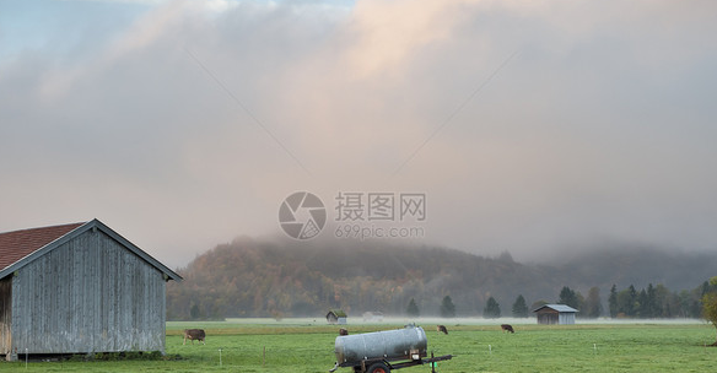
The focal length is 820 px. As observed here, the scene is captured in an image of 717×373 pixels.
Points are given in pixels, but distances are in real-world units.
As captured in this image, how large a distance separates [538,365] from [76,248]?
28312mm

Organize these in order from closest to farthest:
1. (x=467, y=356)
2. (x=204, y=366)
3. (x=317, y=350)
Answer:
1. (x=204, y=366)
2. (x=467, y=356)
3. (x=317, y=350)

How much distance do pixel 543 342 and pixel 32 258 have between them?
4761 cm

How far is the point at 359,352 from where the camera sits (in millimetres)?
35167

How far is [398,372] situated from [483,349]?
981 inches

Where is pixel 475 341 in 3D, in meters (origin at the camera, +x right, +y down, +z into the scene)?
(11.40, 15.12, 79.52)

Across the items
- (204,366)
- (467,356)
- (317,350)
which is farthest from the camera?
(317,350)

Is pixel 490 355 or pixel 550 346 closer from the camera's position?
pixel 490 355

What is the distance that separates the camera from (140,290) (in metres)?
52.2

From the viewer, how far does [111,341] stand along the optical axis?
50.3m

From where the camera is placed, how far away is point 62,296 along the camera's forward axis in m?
48.9

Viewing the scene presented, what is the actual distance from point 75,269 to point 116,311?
361cm

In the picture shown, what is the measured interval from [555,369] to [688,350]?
2442 cm

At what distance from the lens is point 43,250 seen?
48254mm

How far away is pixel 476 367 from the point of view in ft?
145

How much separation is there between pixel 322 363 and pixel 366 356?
14173mm

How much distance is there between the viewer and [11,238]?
55.5 metres

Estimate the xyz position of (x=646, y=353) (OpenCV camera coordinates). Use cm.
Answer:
(1993, 1161, 5667)

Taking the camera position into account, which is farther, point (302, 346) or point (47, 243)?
point (302, 346)

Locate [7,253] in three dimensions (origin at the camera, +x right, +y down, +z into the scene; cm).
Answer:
(-2199, 421, 5128)

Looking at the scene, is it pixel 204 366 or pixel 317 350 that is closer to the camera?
pixel 204 366

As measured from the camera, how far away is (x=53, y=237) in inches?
1999

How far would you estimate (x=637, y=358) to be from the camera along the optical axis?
5065 cm
